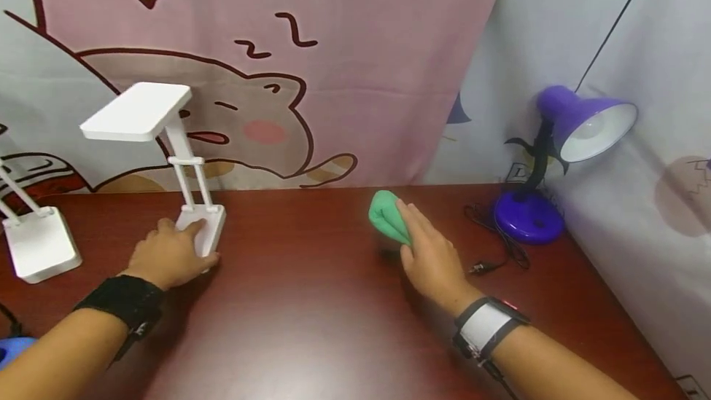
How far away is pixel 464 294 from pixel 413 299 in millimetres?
140

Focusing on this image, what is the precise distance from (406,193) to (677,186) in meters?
0.465

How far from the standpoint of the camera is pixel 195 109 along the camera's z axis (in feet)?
1.782

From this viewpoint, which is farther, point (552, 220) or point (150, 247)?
point (552, 220)

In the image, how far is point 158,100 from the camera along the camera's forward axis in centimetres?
42.0

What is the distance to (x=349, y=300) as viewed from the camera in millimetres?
515

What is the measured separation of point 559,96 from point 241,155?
543 mm

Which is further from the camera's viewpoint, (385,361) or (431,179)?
(431,179)

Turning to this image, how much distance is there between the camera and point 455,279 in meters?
0.411

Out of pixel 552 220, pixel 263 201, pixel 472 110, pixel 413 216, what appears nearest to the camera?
pixel 413 216

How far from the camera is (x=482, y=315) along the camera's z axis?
1.220 ft

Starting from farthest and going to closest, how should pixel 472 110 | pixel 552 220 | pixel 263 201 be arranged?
pixel 263 201 → pixel 552 220 → pixel 472 110

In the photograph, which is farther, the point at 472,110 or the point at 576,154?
the point at 472,110

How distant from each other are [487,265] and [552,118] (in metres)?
0.289

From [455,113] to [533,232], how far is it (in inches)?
11.59

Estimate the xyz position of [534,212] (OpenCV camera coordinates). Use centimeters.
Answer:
(36.6, 2.8, 66.3)

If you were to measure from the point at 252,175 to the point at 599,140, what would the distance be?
0.596 metres

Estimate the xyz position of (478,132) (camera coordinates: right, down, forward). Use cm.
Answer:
(23.4, -14.3, 63.0)

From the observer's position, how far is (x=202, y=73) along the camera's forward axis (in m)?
0.488

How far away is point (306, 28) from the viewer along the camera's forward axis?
442mm

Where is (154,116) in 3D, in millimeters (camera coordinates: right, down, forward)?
(-222, -102, 392)

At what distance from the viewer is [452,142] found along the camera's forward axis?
0.641 m

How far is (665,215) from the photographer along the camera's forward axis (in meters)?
0.409
